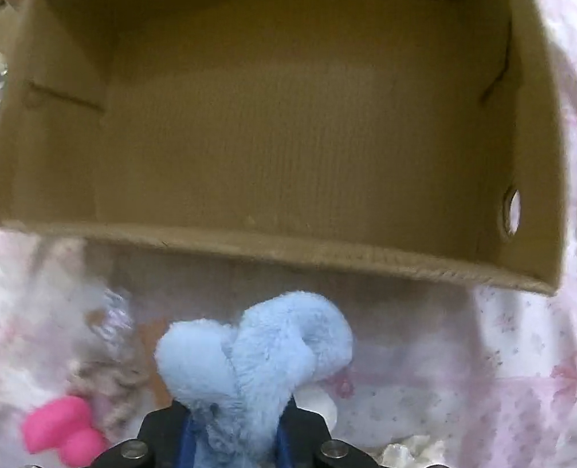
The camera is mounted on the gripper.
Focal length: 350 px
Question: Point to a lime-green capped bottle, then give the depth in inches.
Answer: Not found

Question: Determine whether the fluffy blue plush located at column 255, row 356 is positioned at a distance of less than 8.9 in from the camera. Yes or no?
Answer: Yes

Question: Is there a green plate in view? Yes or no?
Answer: No

